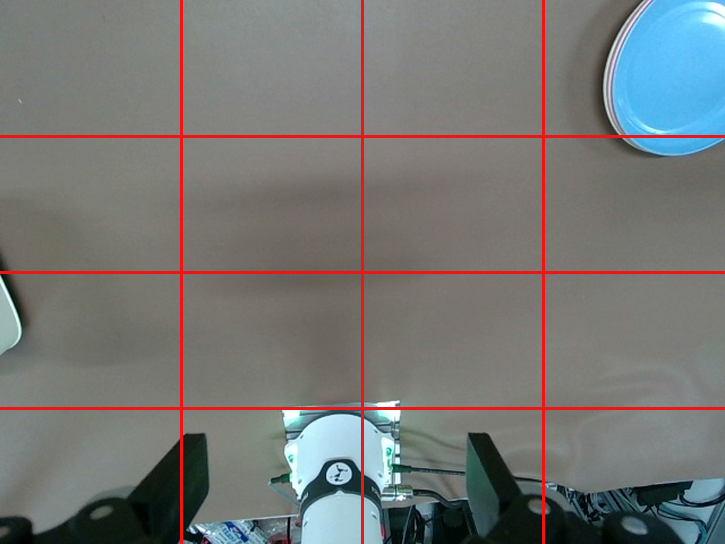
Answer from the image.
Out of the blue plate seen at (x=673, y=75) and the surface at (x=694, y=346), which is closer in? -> blue plate seen at (x=673, y=75)
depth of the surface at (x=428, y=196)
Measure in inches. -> 22.8
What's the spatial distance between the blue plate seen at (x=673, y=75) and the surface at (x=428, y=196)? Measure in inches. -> 12.9
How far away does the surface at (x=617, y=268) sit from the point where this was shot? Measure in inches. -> 25.6
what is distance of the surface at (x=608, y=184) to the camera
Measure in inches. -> 23.3
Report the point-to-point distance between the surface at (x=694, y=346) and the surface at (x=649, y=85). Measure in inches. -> 17.6
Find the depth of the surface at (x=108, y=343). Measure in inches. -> 25.1
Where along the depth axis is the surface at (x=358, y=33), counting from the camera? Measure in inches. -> 19.4
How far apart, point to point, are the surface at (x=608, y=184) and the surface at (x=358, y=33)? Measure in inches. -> 15.1
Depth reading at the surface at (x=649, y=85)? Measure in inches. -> 21.0
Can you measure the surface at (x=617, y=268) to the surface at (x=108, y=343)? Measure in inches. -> 30.0
